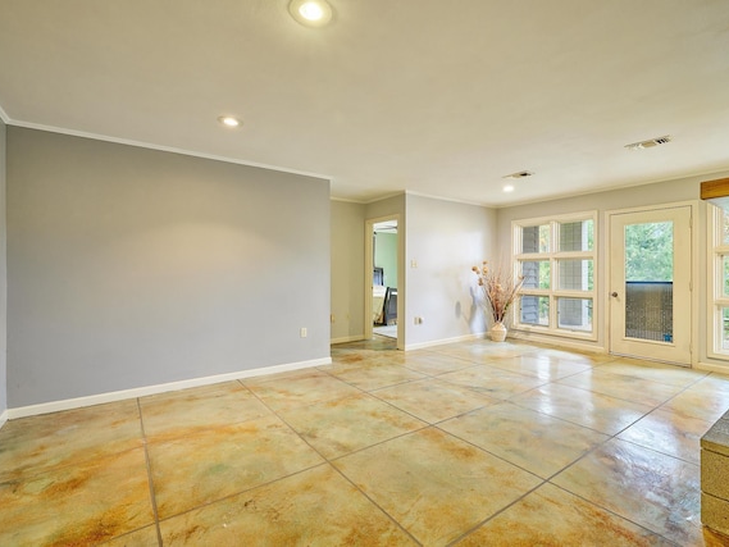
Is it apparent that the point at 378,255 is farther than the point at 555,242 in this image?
Yes

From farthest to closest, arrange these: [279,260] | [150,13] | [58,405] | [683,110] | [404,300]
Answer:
[404,300] > [279,260] > [58,405] > [683,110] > [150,13]

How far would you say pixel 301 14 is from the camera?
66.3 inches

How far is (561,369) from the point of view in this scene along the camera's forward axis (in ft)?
14.0

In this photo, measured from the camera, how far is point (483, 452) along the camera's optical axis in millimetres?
2314

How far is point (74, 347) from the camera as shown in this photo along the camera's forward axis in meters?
3.20

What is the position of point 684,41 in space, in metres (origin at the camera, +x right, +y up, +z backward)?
(1.66, 1.20, -1.77)

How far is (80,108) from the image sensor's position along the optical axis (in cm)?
275

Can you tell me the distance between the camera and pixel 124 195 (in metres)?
3.40

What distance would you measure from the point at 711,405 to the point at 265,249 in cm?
461

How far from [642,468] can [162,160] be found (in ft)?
15.0

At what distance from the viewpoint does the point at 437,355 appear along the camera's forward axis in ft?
16.4

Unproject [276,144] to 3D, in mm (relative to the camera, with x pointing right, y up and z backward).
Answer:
(-836, 1235, -3433)

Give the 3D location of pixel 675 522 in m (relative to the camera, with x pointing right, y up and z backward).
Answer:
(1.49, -1.18, -1.64)

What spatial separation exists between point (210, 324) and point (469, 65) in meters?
3.33

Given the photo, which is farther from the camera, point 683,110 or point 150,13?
point 683,110

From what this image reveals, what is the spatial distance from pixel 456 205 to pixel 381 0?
15.2ft

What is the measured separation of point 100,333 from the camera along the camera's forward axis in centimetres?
330

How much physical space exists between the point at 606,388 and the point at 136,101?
191 inches

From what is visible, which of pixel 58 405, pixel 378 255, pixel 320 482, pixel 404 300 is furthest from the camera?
pixel 378 255

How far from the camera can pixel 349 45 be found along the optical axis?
75.0 inches

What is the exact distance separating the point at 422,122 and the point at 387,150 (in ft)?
2.34

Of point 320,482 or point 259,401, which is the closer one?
point 320,482
